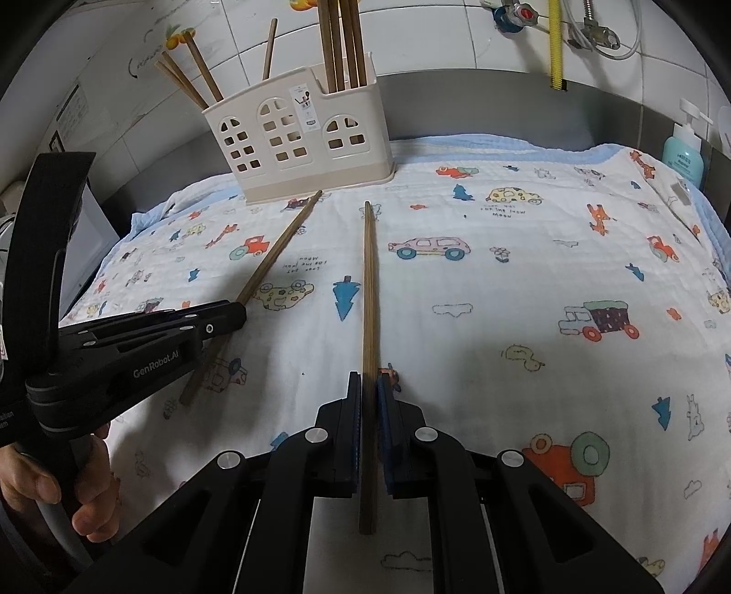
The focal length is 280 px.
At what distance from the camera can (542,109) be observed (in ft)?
0.86

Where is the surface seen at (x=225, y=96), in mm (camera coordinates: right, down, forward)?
(-223, -344, 311)

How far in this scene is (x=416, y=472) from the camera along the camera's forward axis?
0.07m

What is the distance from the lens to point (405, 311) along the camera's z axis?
0.16 metres

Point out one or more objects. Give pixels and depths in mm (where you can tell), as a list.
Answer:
- teal soap bottle [682,153]
- holder [301,137]: 242 mm
- yellow hose [554,41]

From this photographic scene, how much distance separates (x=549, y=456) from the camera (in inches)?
3.45

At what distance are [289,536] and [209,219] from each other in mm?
393

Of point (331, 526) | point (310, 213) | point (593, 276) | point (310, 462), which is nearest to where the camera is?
point (310, 462)

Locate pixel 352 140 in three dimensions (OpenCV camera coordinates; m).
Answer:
(-0.013, -0.169, 0.243)

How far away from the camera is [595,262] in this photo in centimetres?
14.6

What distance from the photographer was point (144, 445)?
0.13m

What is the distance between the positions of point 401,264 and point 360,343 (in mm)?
64

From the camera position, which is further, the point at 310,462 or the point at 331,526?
the point at 331,526

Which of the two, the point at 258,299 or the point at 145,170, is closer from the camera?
the point at 258,299

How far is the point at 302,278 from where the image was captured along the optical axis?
7.62 inches

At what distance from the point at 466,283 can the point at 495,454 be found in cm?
9.9

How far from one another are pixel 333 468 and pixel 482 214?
0.21 metres

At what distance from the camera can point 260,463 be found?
0.07 meters
